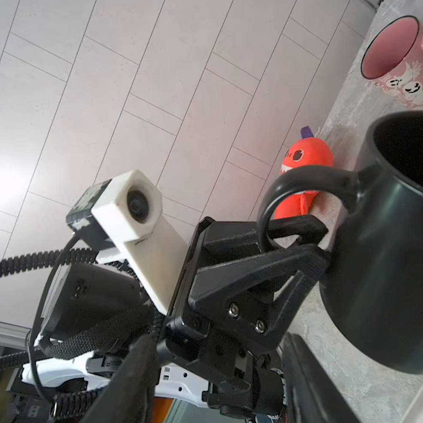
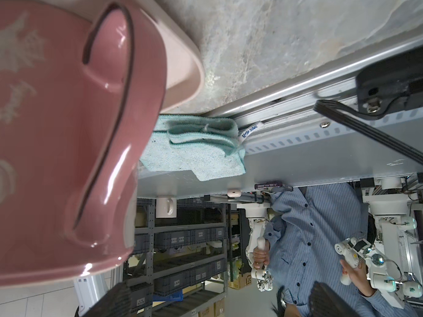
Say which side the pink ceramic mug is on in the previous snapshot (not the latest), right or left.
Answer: right
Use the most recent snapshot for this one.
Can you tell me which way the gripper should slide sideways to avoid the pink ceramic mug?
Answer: right
